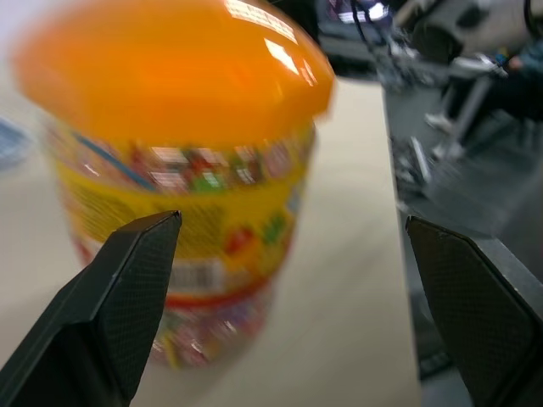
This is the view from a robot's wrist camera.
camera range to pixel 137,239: 7.3 cm
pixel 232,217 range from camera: 11.9 cm
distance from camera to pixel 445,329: 8.0 cm
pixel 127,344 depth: 6.5 cm
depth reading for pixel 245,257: 13.6 cm
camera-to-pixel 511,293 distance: 6.1 cm
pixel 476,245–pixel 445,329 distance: 2.3 cm
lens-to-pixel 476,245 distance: 7.2 cm
